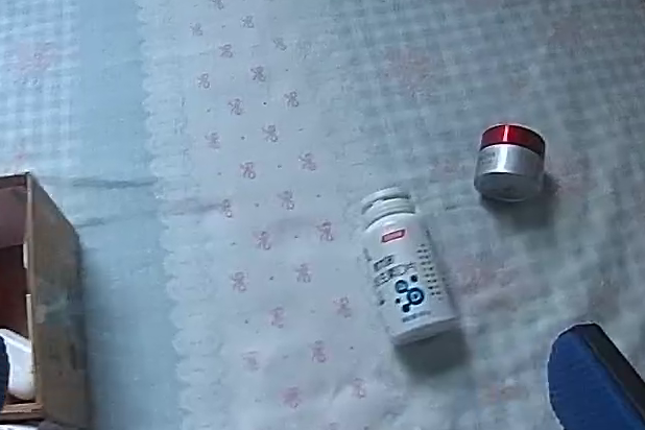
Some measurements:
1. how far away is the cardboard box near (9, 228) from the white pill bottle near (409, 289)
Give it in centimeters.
Approx. 28.8 centimeters.
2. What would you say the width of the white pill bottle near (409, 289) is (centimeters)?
Approx. 4.3 centimeters.
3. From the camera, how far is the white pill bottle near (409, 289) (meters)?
Approx. 0.398 meters.
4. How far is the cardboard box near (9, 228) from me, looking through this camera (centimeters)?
Approx. 44.6 centimeters.
